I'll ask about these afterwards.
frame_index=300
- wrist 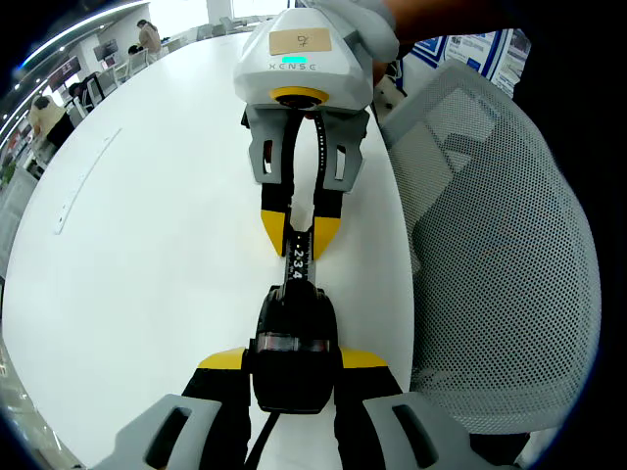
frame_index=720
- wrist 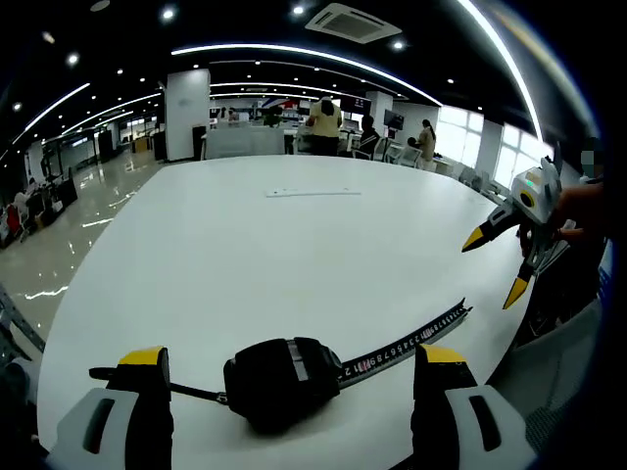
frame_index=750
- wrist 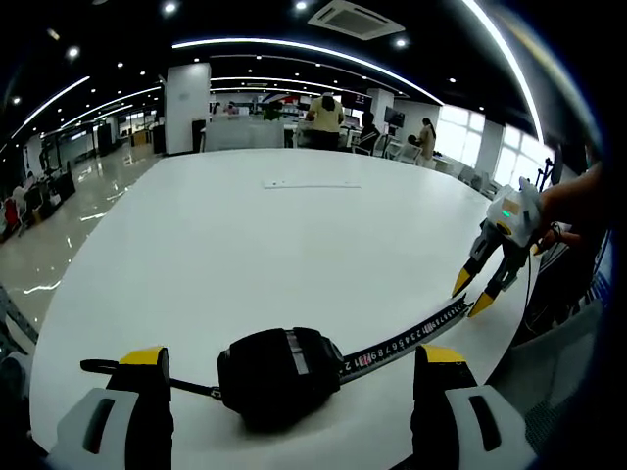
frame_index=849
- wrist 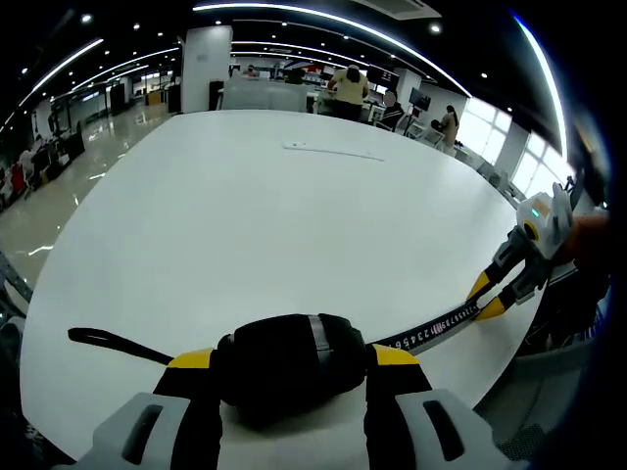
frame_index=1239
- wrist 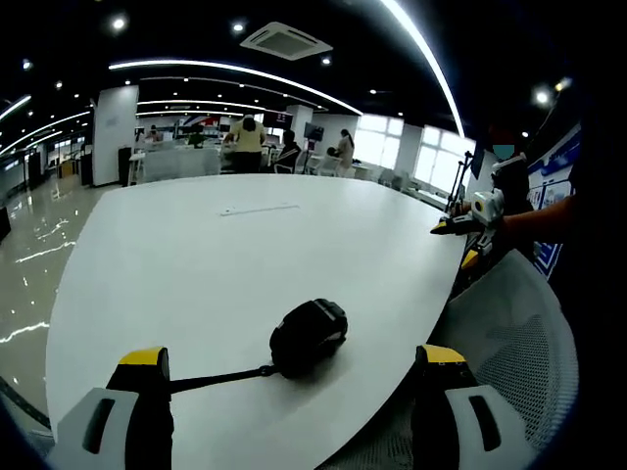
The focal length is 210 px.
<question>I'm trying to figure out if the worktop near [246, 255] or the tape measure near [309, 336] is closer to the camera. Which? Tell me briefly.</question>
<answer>The tape measure is closer to the camera.</answer>
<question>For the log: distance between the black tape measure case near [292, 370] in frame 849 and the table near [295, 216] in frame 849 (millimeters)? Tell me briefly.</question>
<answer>That's roughly 218mm.</answer>
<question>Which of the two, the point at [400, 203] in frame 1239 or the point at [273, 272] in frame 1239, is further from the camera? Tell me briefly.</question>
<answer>My answer is the point at [400, 203] in frame 1239.</answer>
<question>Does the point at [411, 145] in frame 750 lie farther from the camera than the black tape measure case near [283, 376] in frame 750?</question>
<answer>Yes.</answer>
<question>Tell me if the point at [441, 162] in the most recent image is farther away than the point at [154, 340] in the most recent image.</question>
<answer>Yes.</answer>
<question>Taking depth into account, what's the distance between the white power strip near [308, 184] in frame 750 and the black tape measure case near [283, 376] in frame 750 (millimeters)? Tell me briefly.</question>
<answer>Roughly 539mm in a straight line.</answer>
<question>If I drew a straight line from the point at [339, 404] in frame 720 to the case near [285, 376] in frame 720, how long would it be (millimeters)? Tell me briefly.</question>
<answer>They're about 94mm apart.</answer>
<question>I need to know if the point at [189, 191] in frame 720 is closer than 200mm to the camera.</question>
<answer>No.</answer>
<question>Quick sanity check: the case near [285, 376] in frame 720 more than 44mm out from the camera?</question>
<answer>Yes.</answer>
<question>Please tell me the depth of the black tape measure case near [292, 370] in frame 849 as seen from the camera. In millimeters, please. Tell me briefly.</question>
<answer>Depth: 81mm.</answer>
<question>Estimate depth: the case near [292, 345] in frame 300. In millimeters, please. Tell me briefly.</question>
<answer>Maybe 92mm.</answer>
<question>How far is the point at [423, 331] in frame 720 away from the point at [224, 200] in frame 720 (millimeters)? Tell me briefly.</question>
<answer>About 509mm.</answer>
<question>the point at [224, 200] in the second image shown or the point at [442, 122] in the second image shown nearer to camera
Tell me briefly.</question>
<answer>The point at [224, 200] in the second image shown, by the look of it.</answer>
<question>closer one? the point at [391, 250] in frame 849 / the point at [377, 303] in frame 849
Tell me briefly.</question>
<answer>The point at [377, 303] in frame 849, I think.</answer>
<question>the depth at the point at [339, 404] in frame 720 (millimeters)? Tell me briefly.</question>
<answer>Roughly 153mm from the viewpoint.</answer>
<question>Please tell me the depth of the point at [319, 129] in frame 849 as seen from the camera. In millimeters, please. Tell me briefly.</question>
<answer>The point at [319, 129] in frame 849 sits about 664mm away.</answer>
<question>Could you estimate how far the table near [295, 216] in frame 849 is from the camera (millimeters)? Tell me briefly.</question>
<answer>Roughly 276mm.</answer>
